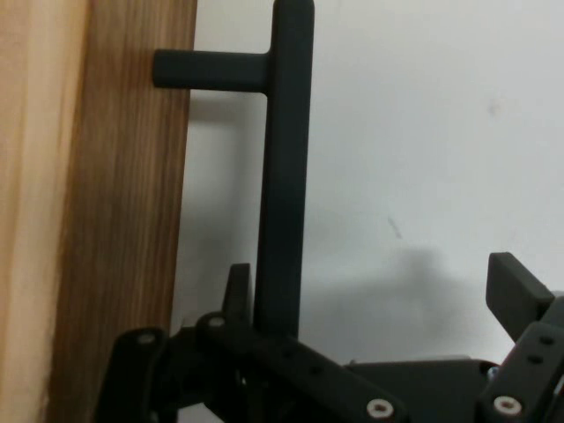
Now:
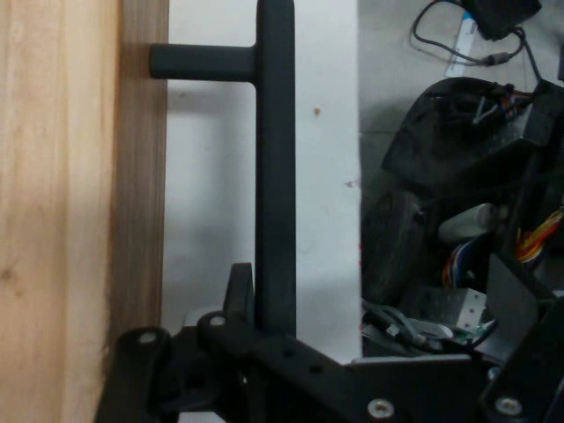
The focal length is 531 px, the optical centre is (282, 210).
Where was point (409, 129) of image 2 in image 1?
out of view
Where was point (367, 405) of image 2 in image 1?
on the gripper
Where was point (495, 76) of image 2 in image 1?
out of view
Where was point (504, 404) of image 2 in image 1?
on the gripper
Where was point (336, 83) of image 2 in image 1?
out of view
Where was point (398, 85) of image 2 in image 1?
out of view
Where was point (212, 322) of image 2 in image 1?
on the gripper
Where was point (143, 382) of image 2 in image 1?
on the gripper
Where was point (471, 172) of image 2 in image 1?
out of view
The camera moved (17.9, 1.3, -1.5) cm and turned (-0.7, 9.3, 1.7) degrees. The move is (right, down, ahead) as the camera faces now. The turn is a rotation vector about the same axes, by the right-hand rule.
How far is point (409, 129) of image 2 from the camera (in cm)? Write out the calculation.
Same point in image 1: out of view, so can't triangulate
Estimated depth ≈ 76.7 cm
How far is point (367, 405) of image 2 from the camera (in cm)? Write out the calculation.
Same point in image 1: it moves with the camera, so can't triangulate
Estimated depth ≈ 9.5 cm
